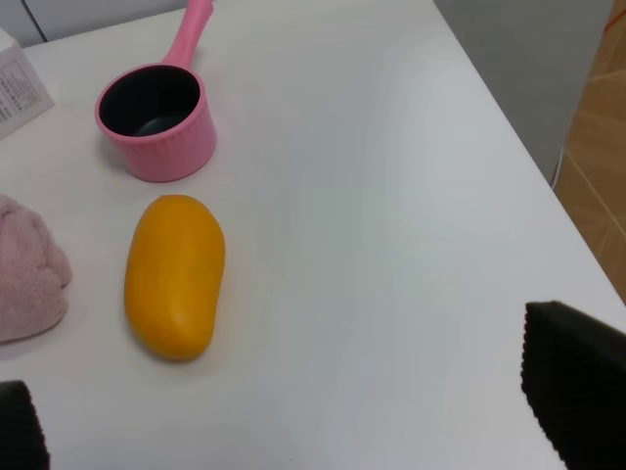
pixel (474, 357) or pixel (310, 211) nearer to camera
Pixel (474, 357)
